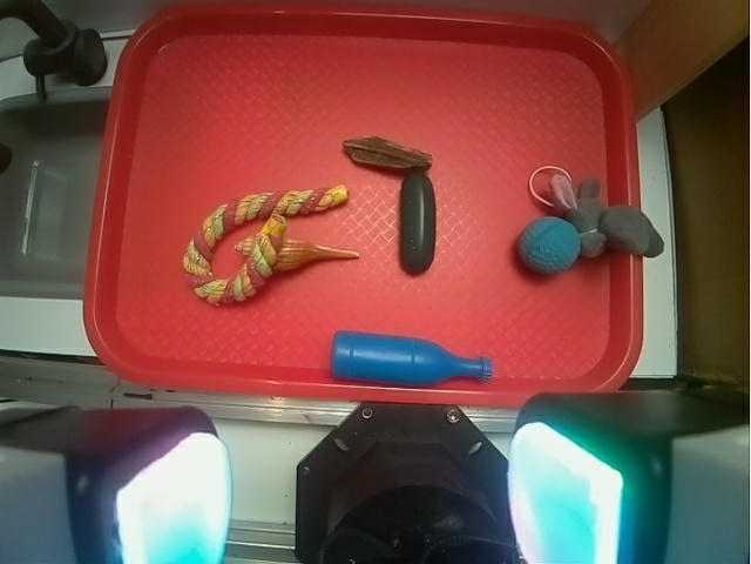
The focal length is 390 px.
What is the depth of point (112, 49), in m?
0.318
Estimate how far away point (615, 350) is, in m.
0.278
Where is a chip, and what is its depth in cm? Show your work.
Location: (387, 154)
Opposite edges: (342, 144), (430, 164)
Size in pixels = sqrt((430 - 342)^2 + (164 - 144)^2) = 90 px
True size: about 6.8 cm
Distance = focal length * true size / size in pixels = 390 * 6.8 / 90 = 29.5 cm
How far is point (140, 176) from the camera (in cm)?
30.5
